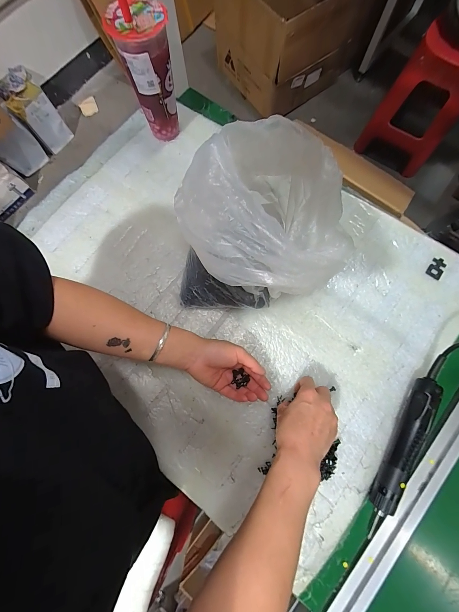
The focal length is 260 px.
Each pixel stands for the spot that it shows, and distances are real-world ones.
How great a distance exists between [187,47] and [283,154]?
6.799 feet

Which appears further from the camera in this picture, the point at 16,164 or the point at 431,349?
the point at 16,164

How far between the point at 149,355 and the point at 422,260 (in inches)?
19.15

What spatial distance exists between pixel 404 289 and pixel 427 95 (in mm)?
1187

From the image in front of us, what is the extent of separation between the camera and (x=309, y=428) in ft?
1.025

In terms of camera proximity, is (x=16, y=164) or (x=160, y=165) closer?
(x=160, y=165)

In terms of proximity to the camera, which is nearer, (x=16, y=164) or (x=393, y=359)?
(x=393, y=359)

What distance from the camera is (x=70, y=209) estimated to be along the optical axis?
1.634ft

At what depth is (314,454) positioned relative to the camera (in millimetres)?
297

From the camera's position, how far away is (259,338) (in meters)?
0.439

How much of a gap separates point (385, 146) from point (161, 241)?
1.431 metres

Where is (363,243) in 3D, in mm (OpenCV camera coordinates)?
(247, -115, 478)

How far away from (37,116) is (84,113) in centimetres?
32.9

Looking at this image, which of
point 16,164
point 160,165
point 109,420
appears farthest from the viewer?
point 16,164

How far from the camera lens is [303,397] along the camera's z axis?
34.4 centimetres

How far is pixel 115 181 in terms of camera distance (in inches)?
19.96

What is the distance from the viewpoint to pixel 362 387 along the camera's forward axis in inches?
16.45

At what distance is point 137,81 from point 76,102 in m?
1.562

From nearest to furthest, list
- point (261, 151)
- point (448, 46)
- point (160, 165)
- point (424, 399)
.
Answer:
point (261, 151) < point (424, 399) < point (160, 165) < point (448, 46)

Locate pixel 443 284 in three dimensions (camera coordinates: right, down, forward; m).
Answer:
(0.373, -0.038, 0.453)

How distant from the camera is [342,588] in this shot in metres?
0.370

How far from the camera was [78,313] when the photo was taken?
0.990 ft

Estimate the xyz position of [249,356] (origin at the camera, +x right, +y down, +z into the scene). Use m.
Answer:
(0.030, 0.075, 0.384)
